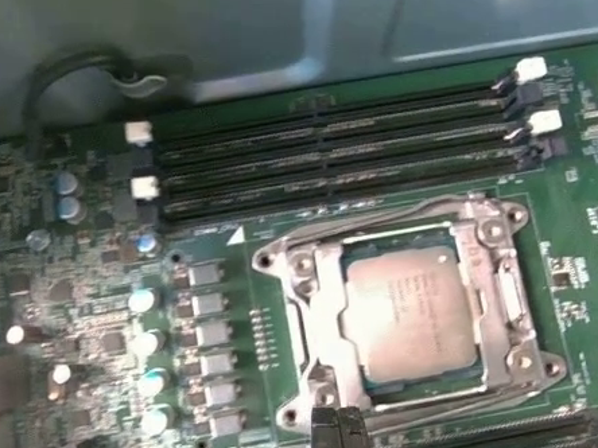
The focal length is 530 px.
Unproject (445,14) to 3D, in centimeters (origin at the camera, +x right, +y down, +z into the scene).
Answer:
(4.8, -6.9, 17.4)

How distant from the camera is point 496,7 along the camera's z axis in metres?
0.18

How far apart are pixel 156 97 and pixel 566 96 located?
6.23 inches

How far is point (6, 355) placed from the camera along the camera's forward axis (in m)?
0.19

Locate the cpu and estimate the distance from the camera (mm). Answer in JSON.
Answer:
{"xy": [411, 316], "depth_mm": 183}

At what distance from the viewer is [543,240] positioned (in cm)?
19.6

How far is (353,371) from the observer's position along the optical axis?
182 millimetres

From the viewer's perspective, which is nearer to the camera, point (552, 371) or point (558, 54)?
point (552, 371)

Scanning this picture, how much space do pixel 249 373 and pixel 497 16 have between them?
152 millimetres

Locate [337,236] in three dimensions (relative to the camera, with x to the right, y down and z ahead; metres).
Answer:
(0.014, 0.004, 0.194)

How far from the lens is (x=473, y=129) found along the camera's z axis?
0.658ft

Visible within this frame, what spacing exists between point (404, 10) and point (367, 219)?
0.237 ft

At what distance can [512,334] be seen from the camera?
0.607 ft

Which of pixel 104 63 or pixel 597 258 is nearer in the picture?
pixel 104 63

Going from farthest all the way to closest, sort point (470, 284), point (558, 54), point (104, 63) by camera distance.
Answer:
point (558, 54) → point (470, 284) → point (104, 63)

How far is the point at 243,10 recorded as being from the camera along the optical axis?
160 millimetres

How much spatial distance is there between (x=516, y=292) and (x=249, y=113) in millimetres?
118

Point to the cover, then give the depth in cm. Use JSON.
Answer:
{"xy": [504, 302], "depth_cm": 18.6}

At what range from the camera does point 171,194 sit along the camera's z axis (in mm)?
196
